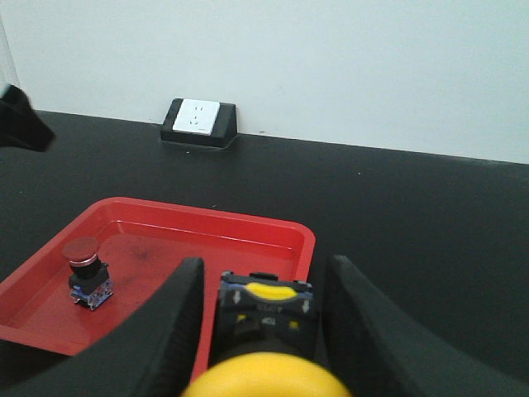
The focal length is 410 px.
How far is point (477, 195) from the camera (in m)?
0.70
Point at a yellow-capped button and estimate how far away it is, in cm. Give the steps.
Position in the image: (273, 293)
Edges: (246, 289), (295, 295)
Span in the image = √((295 - 246)² + (295 - 289)²) = 49 px
True span ≈ 1.3 cm
Depth = focal length · true span / span in the image = 410 · 1.3 / 49 = 10.9 cm
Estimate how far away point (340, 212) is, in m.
0.65
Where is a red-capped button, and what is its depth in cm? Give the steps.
Position in the image: (81, 248)
Edges: (62, 249), (97, 249)
Span in the image = 97 - 62 = 35 px
True span ≈ 3.8 cm
Depth = focal length · true span / span in the image = 410 · 3.8 / 35 = 44.5 cm
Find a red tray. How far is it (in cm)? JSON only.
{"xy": [145, 237], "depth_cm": 58.8}
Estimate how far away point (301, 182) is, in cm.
73.9
